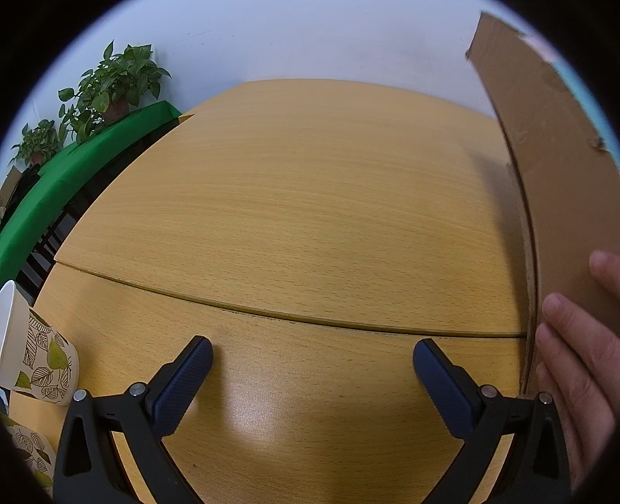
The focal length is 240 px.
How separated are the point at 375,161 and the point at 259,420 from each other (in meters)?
0.22

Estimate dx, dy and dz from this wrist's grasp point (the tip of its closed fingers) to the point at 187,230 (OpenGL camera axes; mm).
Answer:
(-88, 61, -20)

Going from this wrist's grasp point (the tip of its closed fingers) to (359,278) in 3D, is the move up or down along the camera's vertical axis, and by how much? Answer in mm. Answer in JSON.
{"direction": "up", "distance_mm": 28}

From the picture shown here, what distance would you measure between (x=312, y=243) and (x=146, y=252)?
0.12 meters

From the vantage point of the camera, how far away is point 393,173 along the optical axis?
0.19m

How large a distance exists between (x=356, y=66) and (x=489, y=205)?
642 mm

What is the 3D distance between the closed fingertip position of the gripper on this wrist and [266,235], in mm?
62

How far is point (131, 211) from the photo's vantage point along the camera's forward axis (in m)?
0.17

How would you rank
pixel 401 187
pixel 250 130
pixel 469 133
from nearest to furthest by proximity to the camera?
1. pixel 401 187
2. pixel 250 130
3. pixel 469 133

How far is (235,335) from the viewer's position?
4.19 inches

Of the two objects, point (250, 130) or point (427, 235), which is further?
point (250, 130)

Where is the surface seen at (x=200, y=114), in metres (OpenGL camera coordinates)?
(-0.211, 0.288, -0.345)

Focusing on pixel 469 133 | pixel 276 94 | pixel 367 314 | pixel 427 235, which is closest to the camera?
pixel 367 314

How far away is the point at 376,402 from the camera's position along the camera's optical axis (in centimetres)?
8.7

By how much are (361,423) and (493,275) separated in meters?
0.12

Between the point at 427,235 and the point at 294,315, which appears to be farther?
the point at 427,235

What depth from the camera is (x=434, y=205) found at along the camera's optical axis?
0.545 ft

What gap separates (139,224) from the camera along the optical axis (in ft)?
0.52

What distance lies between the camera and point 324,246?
0.14 metres

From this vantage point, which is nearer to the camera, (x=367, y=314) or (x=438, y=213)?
(x=367, y=314)

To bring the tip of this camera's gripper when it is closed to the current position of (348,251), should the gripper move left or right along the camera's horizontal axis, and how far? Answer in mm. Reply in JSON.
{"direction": "right", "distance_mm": 21}

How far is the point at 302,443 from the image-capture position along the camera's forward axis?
0.08 m

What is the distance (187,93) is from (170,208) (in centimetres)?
81.9

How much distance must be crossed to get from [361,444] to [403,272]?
0.301 ft

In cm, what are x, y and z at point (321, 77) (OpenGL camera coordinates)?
(3.0, 58.2, -55.9)

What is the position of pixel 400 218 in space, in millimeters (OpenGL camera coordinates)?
(61, 33, -154)

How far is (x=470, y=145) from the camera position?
26.5cm
